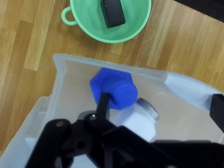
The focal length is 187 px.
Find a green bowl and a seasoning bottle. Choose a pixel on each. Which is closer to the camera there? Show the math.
Green bowl: pixel (137, 9), depth ≈ 41.0 cm
Seasoning bottle: pixel (139, 123), depth ≈ 18.0 cm
Comparison: 18.0 < 41.0
Closer: seasoning bottle
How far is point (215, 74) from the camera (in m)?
0.517
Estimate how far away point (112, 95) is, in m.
0.162
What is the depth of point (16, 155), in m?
0.166
